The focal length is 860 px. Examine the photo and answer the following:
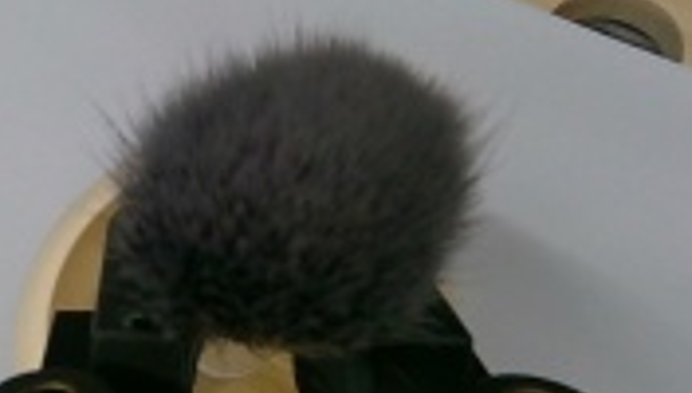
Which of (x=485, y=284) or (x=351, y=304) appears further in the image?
(x=485, y=284)

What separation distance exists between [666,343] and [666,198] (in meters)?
0.05

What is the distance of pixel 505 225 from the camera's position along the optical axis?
0.972 ft

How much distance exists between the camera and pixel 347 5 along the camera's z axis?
0.34m

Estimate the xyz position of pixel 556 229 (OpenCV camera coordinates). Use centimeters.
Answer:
(6.5, 1.1, 29.5)

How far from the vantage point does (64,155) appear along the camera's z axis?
30.8cm

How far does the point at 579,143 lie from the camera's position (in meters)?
0.31

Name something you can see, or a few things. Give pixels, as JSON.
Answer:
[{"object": "fluffy grey brush", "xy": [288, 190]}]

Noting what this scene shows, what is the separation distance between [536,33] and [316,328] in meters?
0.27

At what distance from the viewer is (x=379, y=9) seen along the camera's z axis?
0.33 meters

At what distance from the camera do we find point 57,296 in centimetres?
18.5

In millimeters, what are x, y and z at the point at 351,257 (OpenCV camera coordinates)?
(0, 5, 79)

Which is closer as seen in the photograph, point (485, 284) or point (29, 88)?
point (485, 284)

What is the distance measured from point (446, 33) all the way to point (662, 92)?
0.07 metres

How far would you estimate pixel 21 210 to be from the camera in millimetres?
299

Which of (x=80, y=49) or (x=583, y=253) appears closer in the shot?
(x=583, y=253)

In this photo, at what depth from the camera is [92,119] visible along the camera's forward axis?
12.37 inches
